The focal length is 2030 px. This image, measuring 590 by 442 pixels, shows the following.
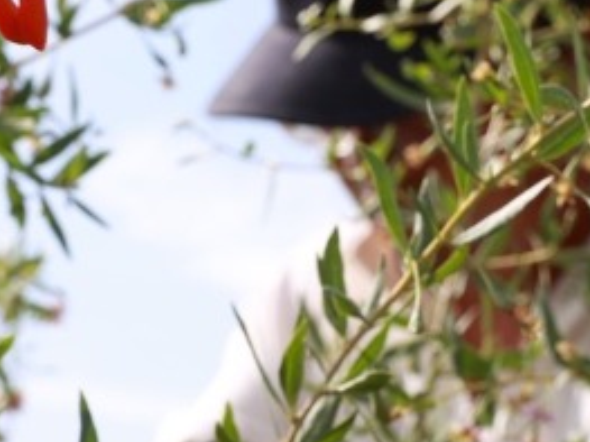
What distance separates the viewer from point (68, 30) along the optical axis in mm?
1369

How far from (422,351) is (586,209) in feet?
1.70

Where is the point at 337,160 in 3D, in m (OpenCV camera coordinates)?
(0.04, -0.05, 1.80)

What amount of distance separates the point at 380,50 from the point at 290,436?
1.36 m

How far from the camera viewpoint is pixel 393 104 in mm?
2100

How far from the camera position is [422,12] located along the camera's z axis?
75.9 inches

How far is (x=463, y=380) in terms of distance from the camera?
1.34 m

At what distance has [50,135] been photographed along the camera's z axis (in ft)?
4.15

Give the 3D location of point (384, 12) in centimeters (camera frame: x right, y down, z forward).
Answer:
(9, -21, 205)

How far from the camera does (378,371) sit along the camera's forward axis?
2.65 feet

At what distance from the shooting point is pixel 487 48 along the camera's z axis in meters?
1.56

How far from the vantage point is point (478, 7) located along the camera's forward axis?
1614 mm

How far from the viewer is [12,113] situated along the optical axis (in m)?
1.27

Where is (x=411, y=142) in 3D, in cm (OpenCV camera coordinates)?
(13, -9, 235)

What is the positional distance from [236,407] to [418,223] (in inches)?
68.5

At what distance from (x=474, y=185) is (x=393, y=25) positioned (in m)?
0.88

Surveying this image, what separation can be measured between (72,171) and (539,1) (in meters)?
0.51
